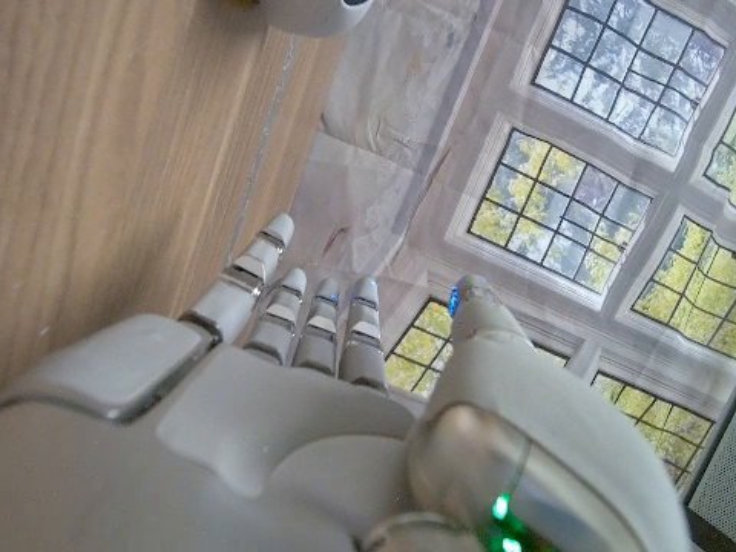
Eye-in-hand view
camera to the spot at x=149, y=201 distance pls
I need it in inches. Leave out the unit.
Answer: 6.3
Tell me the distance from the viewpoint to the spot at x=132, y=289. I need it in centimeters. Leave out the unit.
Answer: 17.0
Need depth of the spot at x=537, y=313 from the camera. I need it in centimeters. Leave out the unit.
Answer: 61.7
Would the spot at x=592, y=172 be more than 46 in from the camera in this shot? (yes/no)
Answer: no
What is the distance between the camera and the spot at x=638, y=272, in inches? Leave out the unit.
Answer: 25.1
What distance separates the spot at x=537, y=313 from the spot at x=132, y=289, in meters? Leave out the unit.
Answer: 0.612
